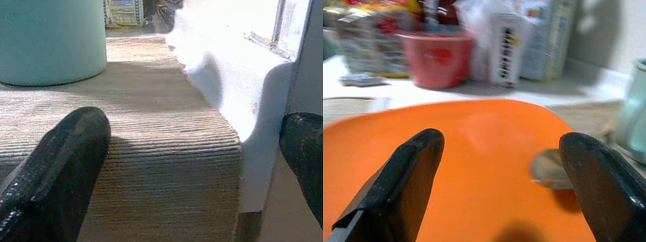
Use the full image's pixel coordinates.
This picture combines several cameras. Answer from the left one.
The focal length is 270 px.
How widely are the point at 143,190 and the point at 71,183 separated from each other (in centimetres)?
3.8

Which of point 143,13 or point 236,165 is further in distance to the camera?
point 143,13

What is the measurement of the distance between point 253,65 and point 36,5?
11.1cm

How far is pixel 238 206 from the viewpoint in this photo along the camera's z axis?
0.360 feet

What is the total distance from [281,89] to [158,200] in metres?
0.060

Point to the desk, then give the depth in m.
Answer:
(133, 148), 0.098 m

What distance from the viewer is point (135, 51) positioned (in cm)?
24.3

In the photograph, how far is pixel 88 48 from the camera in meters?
0.166

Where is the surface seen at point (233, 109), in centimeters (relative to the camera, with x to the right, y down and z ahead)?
(3.0, -0.5, 11.1)

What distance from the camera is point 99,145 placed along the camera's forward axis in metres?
0.088

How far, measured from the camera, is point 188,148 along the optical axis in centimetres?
9.8

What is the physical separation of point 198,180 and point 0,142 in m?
0.073

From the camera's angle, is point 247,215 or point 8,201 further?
point 247,215

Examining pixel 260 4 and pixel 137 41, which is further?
pixel 137 41

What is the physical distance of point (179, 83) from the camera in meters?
0.159

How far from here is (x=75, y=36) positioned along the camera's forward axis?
15.6 cm

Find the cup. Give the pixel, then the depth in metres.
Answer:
[44,10], 0.139 metres

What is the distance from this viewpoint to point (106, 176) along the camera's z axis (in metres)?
0.099

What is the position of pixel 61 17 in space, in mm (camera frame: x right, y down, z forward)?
(-54, -56, 146)
